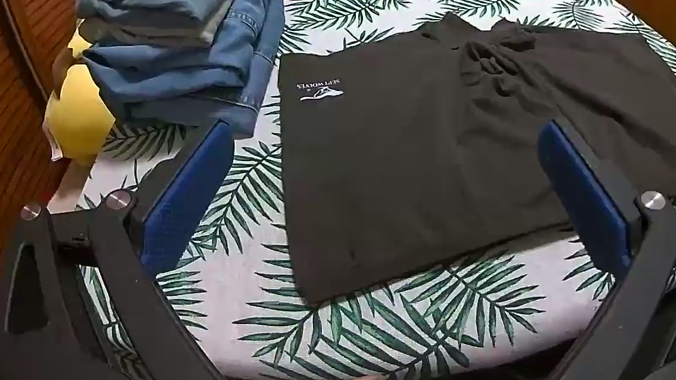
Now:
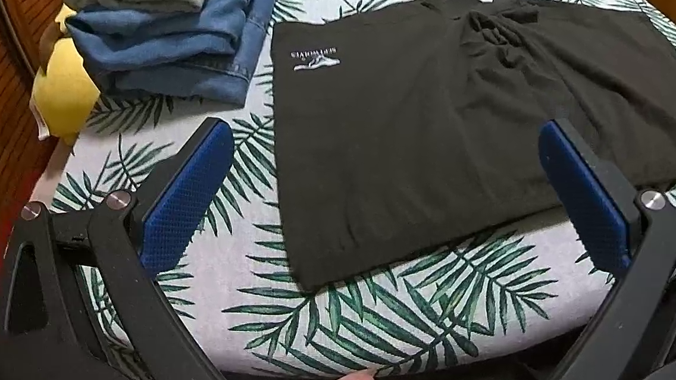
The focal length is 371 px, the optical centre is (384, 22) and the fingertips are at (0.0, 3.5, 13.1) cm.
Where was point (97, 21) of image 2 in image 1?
[113, 55]
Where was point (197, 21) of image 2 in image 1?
[208, 55]
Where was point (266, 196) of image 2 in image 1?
[274, 219]
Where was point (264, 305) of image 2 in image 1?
[271, 318]
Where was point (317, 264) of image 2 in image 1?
[321, 281]
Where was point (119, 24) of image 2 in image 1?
[134, 58]
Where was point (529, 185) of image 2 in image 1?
[521, 208]
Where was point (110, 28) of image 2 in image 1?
[126, 62]
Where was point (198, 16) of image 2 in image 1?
[208, 51]
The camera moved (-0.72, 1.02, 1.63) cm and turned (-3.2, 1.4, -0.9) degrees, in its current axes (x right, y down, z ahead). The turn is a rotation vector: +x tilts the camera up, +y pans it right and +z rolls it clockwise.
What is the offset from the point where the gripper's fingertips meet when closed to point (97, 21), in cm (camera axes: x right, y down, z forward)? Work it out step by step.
Match in image 1: (113, 55)
Lens distortion: too large to triangulate
Depth ~ 21.4 cm
Right of the camera ~ -21.3 cm
Down from the camera ~ -0.1 cm
Offset = (right, down, depth) - fingertips = (-21.3, -0.1, 21.4) - (0.0, 3.5, 13.1) = (-21.3, -3.6, 8.3) cm
Between the fingers? no
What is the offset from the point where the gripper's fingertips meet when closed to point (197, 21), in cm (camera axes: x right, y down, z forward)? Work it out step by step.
Match in image 1: (208, 55)
Lens distortion: too large to triangulate
Depth ~ 25.1 cm
Right of the camera ~ -13.9 cm
Down from the camera ~ -0.1 cm
Offset = (right, down, depth) - fingertips = (-13.9, -0.1, 25.1) - (0.0, 3.5, 13.1) = (-13.9, -3.6, 12.0) cm
Between the fingers? no
